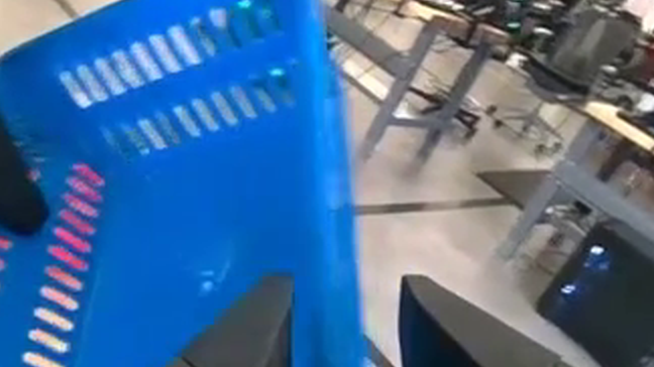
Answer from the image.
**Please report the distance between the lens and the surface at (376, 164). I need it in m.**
3.35 m

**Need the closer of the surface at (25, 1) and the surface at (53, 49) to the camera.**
The surface at (53, 49)

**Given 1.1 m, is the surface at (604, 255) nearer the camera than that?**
No

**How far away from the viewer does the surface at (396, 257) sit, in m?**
2.63 m

